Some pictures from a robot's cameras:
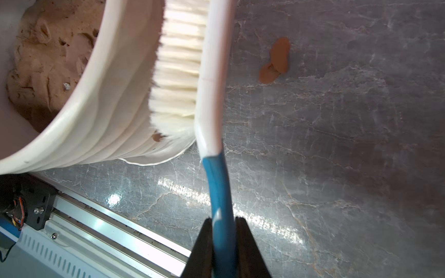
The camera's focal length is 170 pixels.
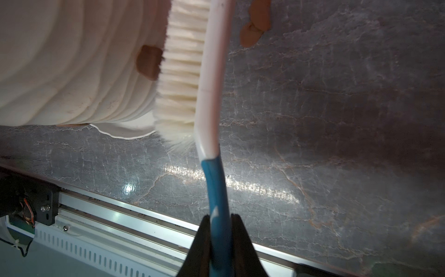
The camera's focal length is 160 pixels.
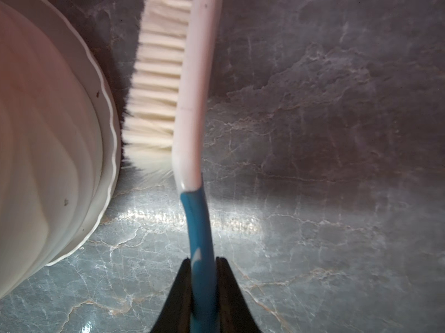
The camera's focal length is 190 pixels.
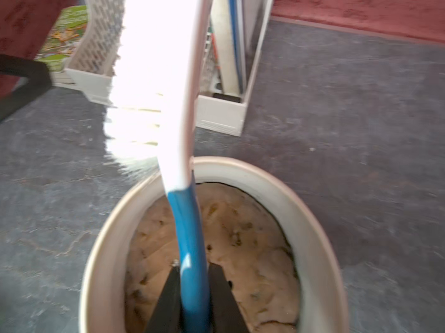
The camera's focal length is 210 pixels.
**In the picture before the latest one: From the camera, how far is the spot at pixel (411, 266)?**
6.2 inches.

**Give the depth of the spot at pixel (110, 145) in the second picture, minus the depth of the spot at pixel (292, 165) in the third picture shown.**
4.1 inches.

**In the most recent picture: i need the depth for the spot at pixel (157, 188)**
8.3 inches.

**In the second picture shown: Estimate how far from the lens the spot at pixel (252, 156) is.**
8.1 inches.

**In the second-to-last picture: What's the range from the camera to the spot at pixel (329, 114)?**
5.7 inches.

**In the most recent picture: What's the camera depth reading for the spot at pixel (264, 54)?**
18.2 inches.

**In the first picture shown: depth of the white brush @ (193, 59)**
2.9 inches.

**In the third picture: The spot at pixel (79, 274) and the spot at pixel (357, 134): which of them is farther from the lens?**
The spot at pixel (79, 274).

